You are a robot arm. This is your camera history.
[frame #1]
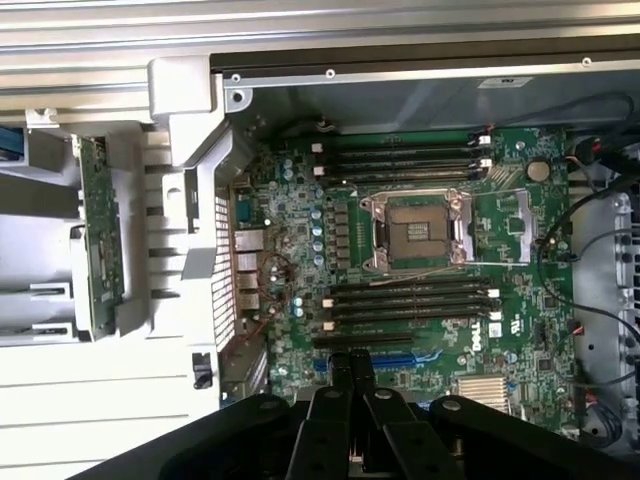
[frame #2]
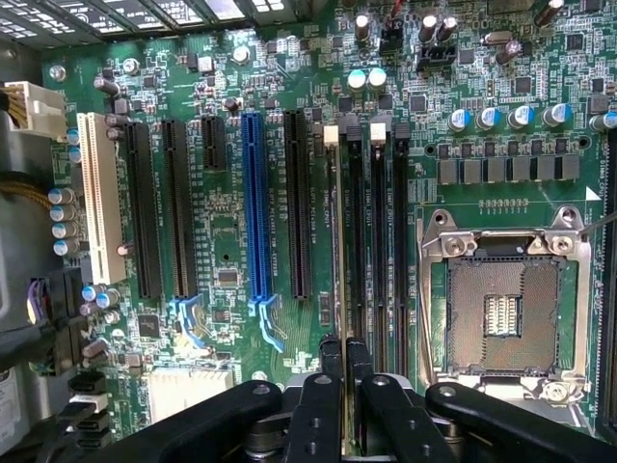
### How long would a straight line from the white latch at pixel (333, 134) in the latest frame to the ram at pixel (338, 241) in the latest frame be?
roughly 5.1 centimeters

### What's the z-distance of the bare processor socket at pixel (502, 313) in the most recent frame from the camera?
It's about 17.9 centimeters away.

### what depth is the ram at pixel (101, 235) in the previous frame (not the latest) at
About 31.5 centimeters.

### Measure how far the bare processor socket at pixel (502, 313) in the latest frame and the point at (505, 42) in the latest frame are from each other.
Roughly 12.3 centimeters in a straight line.

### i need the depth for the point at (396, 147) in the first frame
Its depth is about 35.5 centimeters.

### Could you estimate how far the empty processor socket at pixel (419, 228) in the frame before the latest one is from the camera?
35.7 centimeters.

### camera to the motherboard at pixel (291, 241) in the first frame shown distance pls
The motherboard at pixel (291, 241) in the first frame shown sits about 35.7 centimeters away.

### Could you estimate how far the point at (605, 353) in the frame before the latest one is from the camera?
Estimated at 37.1 centimeters.

